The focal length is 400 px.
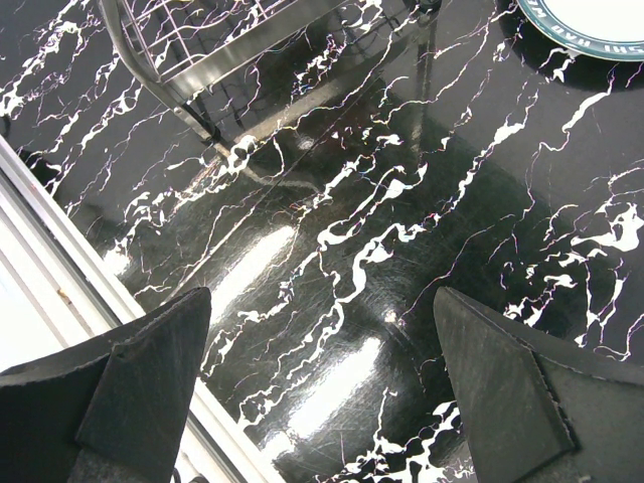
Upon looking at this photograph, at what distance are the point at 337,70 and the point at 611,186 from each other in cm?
26.8

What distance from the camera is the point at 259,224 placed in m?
0.382

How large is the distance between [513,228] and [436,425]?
0.579 ft

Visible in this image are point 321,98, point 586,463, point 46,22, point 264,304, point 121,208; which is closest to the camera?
point 586,463

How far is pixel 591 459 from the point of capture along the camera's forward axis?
66mm

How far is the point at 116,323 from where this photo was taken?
15.61 inches

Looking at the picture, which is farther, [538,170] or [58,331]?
[58,331]

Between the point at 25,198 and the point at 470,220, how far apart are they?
0.482m

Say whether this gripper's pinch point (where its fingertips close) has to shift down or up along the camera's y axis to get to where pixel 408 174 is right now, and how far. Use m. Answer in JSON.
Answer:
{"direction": "up", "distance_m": 0.085}

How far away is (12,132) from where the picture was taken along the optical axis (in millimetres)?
466

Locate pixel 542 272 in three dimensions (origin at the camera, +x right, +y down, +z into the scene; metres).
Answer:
(0.180, 0.022, 0.324)

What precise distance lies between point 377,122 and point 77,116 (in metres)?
0.346

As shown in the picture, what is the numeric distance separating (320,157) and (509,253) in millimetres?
191

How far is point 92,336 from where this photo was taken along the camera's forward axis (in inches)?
15.73

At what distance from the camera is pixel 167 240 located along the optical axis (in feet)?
1.311

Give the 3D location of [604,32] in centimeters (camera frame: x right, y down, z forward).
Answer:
(24.1, -18.5, 33.8)

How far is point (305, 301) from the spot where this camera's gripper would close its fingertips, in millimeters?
214

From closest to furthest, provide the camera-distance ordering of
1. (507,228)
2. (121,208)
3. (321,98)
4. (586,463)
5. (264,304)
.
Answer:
(586,463), (507,228), (264,304), (321,98), (121,208)

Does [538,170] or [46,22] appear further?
[46,22]

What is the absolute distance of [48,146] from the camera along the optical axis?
452 millimetres

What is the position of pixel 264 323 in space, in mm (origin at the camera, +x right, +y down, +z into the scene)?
(-57, 72, 365)

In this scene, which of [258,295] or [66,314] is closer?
[258,295]

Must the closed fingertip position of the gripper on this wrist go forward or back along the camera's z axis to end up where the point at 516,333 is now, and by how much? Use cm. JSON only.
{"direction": "back", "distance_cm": 5.4}

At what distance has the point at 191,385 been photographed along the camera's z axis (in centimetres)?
12.9

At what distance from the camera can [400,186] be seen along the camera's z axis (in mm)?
360

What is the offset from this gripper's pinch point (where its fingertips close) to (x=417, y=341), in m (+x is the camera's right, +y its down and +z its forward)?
(0.079, 0.062, 0.186)

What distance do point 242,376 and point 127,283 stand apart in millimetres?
156
